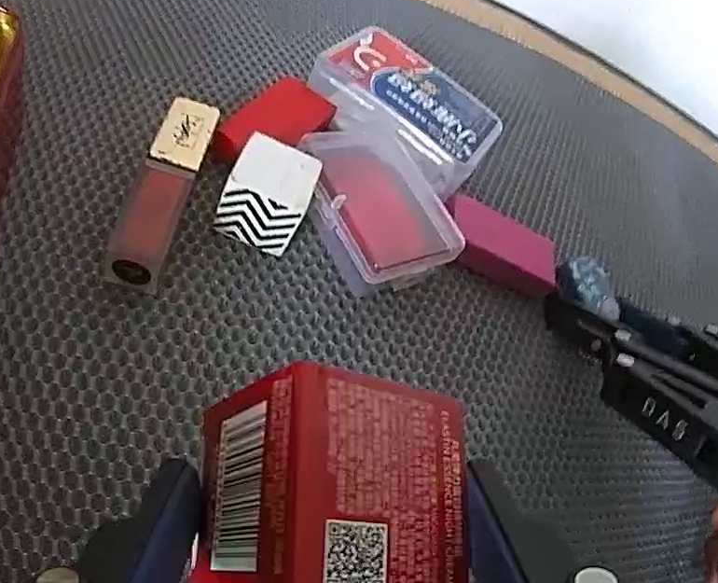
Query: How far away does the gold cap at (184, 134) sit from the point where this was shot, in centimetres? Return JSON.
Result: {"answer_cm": 20.6}
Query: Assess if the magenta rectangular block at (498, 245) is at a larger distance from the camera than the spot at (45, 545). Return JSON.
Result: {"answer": true}
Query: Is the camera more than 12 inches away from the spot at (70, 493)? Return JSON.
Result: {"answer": false}
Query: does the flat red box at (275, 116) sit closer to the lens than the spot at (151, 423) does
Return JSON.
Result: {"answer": false}
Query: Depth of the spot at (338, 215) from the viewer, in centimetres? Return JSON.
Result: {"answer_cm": 22.0}
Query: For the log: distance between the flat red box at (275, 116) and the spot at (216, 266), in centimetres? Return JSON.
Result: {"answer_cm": 7.5}
